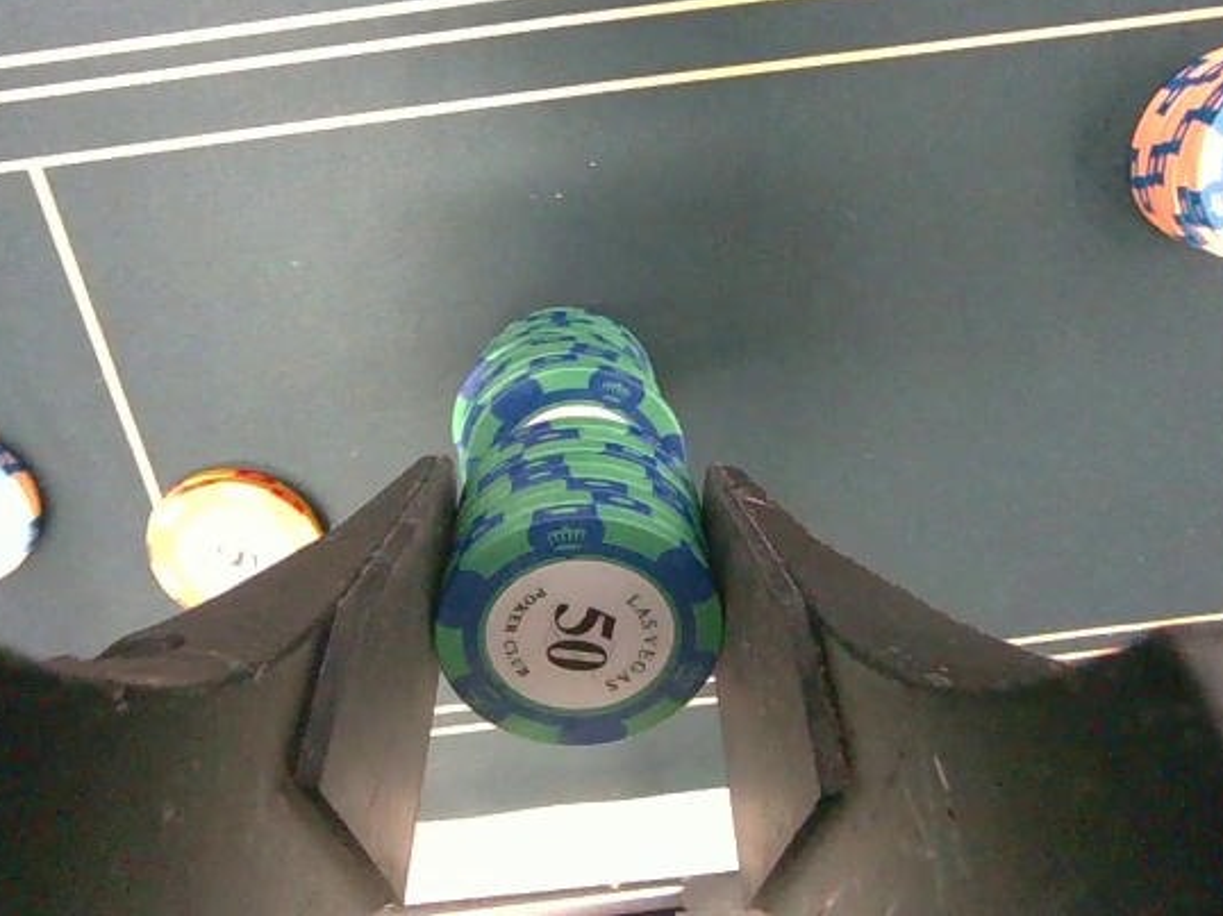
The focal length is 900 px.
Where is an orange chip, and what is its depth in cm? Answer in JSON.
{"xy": [233, 530], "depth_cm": 20.3}
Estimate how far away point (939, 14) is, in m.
0.171
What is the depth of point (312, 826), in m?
0.074
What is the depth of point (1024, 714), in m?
0.045
